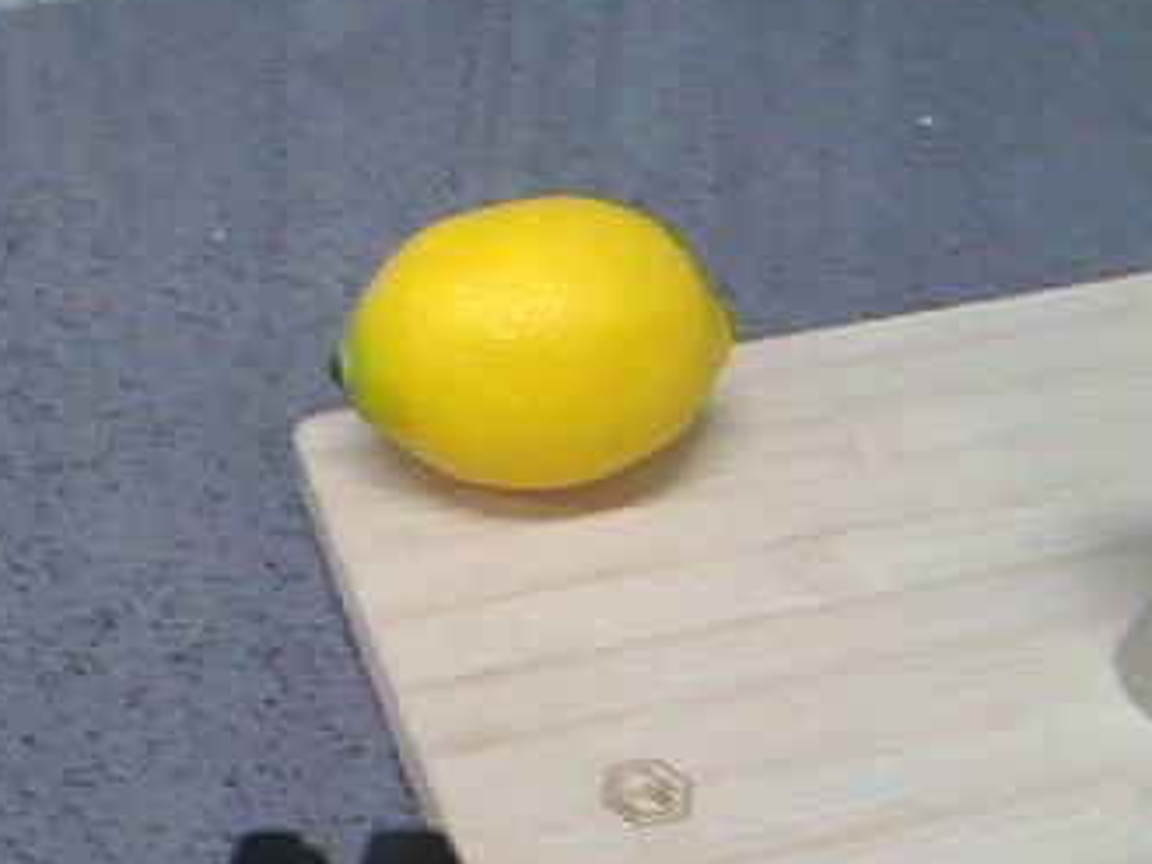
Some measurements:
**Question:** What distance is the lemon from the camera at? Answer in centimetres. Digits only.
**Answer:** 36.5

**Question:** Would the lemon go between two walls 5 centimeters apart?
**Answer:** no

